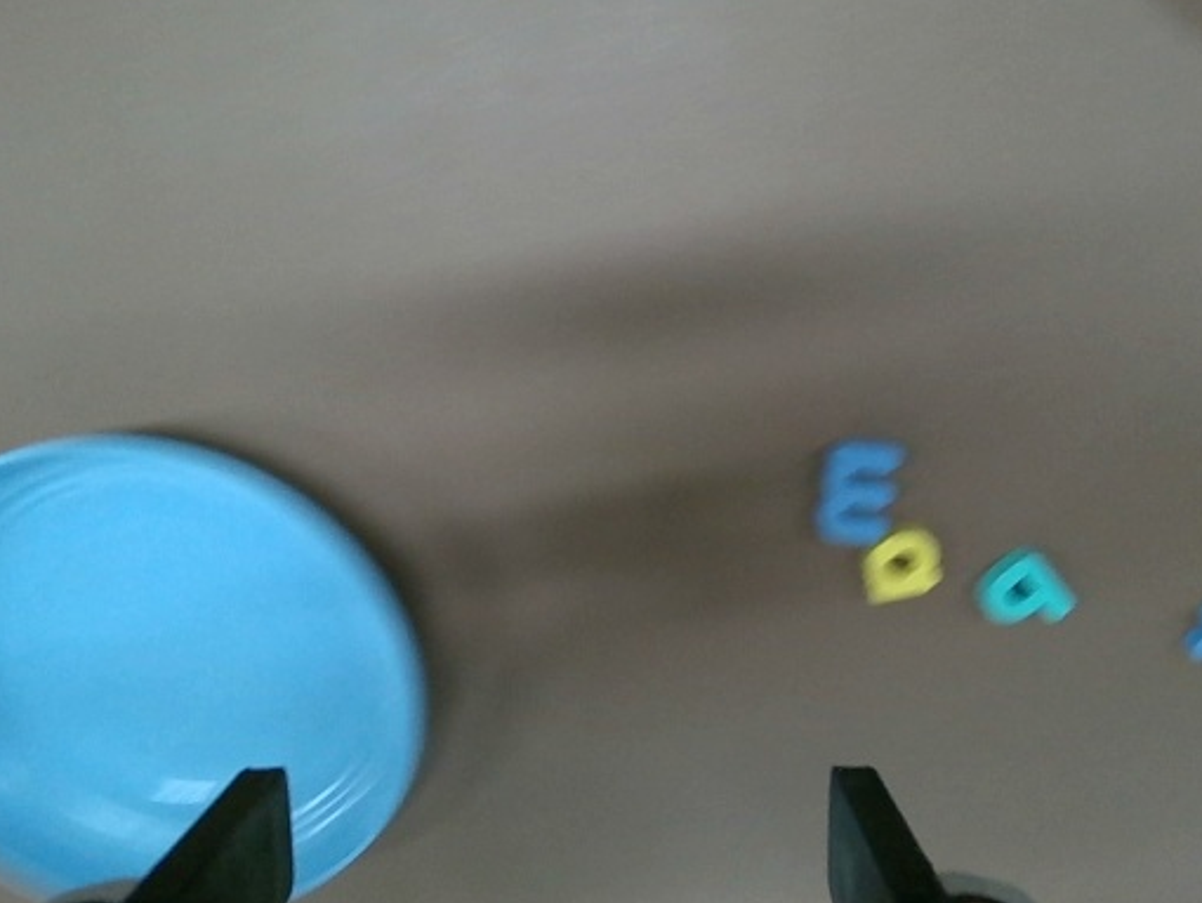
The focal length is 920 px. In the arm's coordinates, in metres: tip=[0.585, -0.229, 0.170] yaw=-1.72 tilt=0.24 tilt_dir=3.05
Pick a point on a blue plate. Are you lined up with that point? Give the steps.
Blue plate: at (119, 656)
Spot straight below the gripper: (583, 458)
Gap right in the picture ≈ -0.177 m
Gap up in the picture ≈ -0.071 m
Picture right, in the arm's axes = (cos(yaw), sin(yaw)) = (cos(-1.72), sin(-1.72)) = (-0.149, -0.989)
Picture up, in the arm's axes = (-sin(yaw), cos(yaw)) = (0.989, -0.149)
Move = gap right × picture right + gap up × picture up = -0.177 × (-0.149, -0.989) + (-0.071) × (0.989, -0.149) = (-0.044, 0.186) m
New position = tip + move = (0.585, -0.229) + (-0.044, 0.186) = (0.541, -0.043) m
Length of the move = √((-0.044)² + 0.186²) = 0.191 m
Lined up (within 0.02 m)? 0.191 ≥ 0.02, so no
